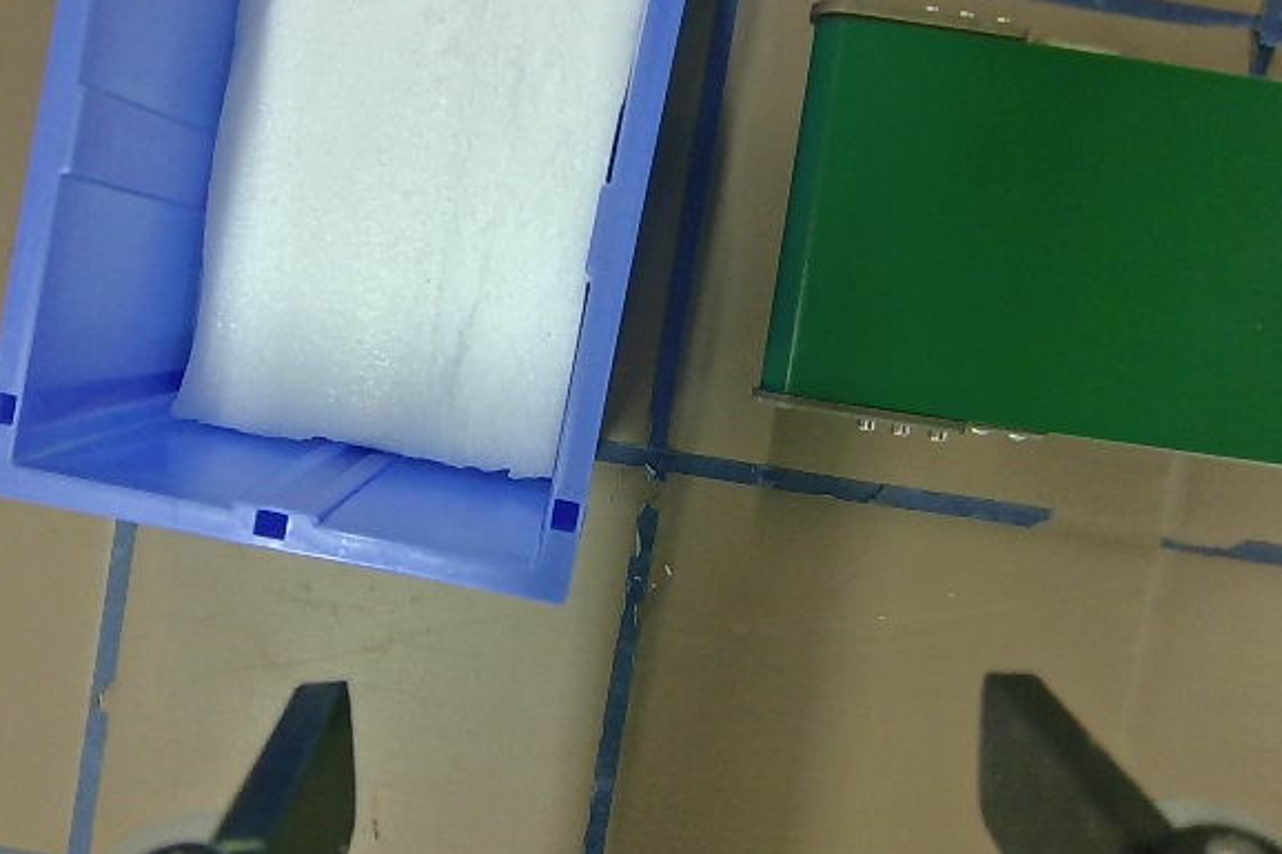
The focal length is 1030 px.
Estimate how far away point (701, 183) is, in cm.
47.0
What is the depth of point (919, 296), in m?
0.40
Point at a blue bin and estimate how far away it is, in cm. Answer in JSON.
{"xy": [80, 435], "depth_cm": 37.7}
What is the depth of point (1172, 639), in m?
0.47
